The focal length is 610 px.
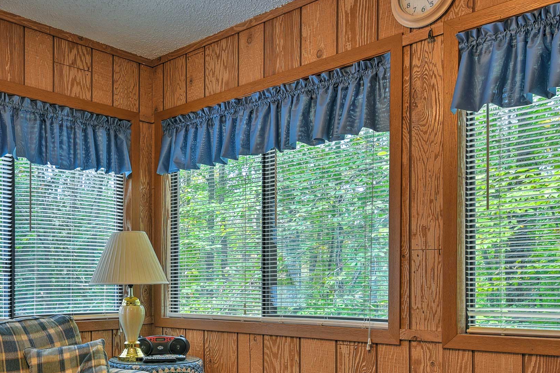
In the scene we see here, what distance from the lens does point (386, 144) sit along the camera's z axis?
3264 mm

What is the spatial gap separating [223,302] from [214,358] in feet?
1.16

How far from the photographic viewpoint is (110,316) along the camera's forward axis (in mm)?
3808

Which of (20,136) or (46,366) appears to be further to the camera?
(20,136)

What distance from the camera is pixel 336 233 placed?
336 centimetres

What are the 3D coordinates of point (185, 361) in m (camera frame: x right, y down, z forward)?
(-0.54, 1.01, 3.39)

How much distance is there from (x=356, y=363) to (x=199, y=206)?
1.48 m

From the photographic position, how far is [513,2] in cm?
290

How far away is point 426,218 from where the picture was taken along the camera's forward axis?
3012 mm

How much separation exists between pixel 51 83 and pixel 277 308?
1909mm

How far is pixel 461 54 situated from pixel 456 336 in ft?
4.11

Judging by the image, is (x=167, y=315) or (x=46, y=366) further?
(x=167, y=315)

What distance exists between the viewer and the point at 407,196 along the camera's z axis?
3.10 m

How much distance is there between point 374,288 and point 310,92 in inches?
43.6

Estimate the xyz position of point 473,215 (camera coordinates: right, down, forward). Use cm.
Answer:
(84, 15, 294)

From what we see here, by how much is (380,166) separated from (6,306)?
7.24 feet

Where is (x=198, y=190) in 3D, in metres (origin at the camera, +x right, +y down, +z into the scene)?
(-0.54, 0.04, 4.00)

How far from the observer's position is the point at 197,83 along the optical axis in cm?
404

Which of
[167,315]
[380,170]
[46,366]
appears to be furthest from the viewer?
[167,315]

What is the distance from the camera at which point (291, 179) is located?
142 inches

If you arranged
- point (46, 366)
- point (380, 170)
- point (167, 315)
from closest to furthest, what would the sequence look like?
point (46, 366) → point (380, 170) → point (167, 315)

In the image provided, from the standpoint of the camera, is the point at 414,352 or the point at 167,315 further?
the point at 167,315

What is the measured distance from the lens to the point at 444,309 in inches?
113
